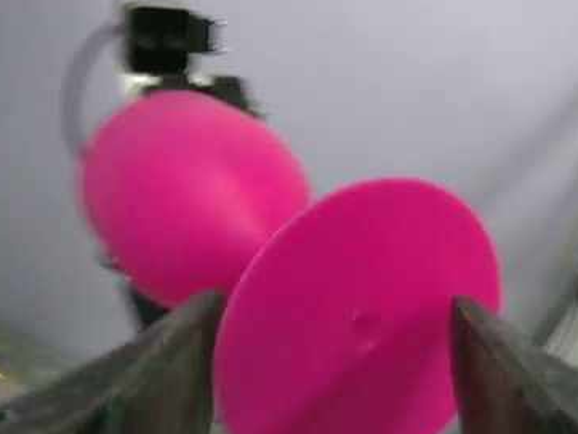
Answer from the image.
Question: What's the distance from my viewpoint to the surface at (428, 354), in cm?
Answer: 14.9

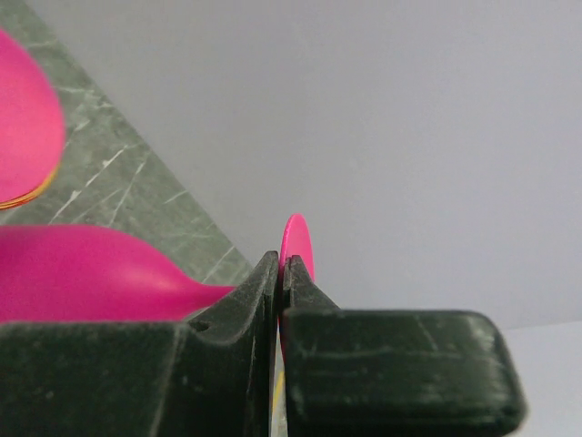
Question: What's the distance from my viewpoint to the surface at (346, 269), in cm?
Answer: 70.4

